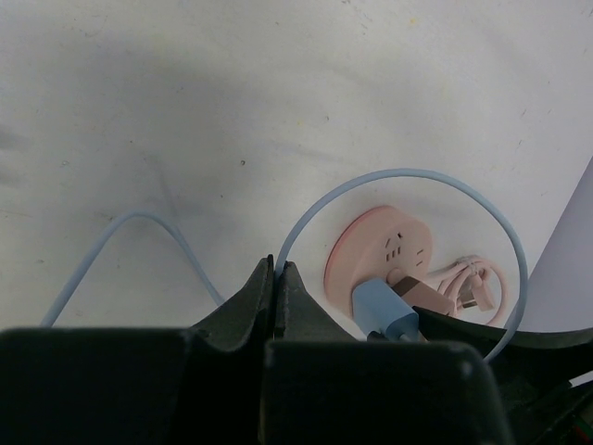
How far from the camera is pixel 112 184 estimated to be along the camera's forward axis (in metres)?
0.172

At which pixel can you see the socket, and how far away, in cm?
[371, 241], 26.7 cm

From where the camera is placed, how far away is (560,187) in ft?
1.731

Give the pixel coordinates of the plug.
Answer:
[384,311]

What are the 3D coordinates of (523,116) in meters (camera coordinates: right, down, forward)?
(0.240, -0.114, 0.378)

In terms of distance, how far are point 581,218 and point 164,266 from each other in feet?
2.346

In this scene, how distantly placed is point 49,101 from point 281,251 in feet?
0.486

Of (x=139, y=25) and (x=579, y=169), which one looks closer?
(x=139, y=25)

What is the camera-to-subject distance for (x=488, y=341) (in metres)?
0.200

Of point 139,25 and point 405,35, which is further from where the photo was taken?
point 405,35

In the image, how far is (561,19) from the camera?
348 mm

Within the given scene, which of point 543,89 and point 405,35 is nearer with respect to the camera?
point 405,35

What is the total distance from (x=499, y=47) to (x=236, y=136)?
257mm

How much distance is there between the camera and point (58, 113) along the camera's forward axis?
0.490ft

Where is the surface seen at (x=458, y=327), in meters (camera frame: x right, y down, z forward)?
(0.099, 0.063, 0.219)

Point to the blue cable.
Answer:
(408, 173)

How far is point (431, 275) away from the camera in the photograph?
39.5cm

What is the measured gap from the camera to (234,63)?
7.23 inches

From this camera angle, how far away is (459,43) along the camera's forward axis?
0.907ft

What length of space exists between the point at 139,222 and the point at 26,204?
4.8 cm
